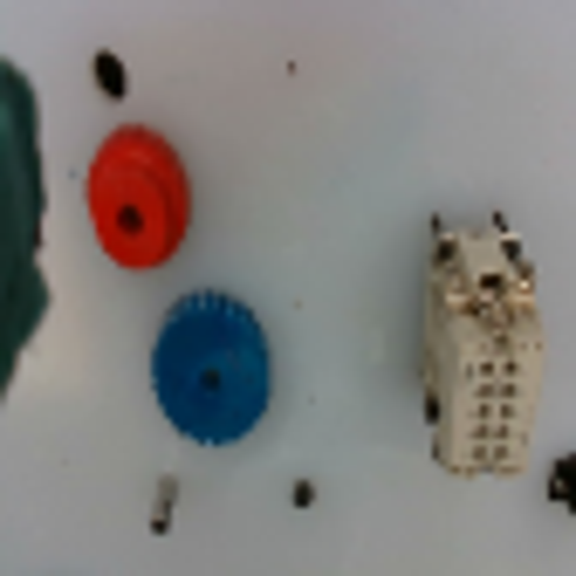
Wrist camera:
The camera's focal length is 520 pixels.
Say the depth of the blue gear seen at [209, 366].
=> 31.5 cm
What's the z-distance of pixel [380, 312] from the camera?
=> 31.0 cm
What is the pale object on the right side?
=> A beige connector-like block with holes
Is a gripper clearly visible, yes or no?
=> No
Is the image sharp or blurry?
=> The image is blurry and low in resolution.
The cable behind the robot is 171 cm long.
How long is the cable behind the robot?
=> The cable behind the robot is 171 cm long.
